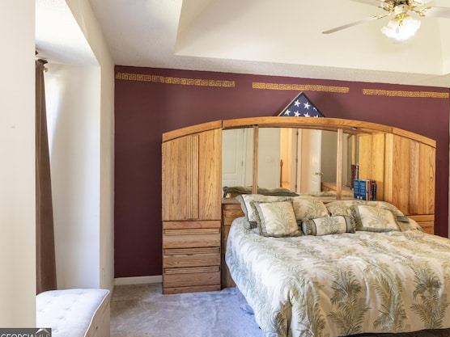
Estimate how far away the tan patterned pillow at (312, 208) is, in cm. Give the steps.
Edges: (293, 208), (326, 208)
True span ≈ 33.1 cm
Apparent span = 326 − 293 = 33 px
Focal length ≈ 340 px
Distance = focal length × true span ÷ apparent span = 340 × 33.1 ÷ 33 = 341.0 cm
